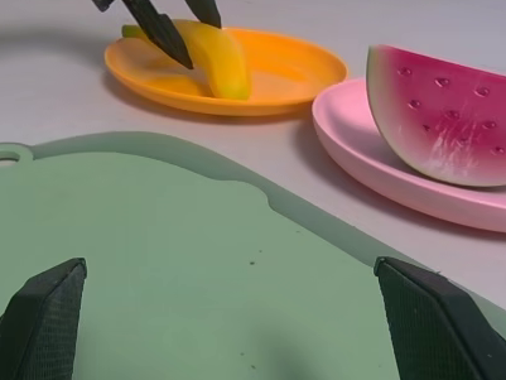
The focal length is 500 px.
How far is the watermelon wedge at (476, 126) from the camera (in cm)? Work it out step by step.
Physical size ≈ 5.8 cm
Edge pixels: (462, 184), (490, 73)
Size in the image = √((490 - 462)² + (184 - 73)²) = 114 px
Distance = focal length · physical size / size in the image = 500 · 5.8 / 114 = 25.4 cm
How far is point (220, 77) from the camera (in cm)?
36.4
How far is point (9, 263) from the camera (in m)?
0.220
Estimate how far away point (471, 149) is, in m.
0.263
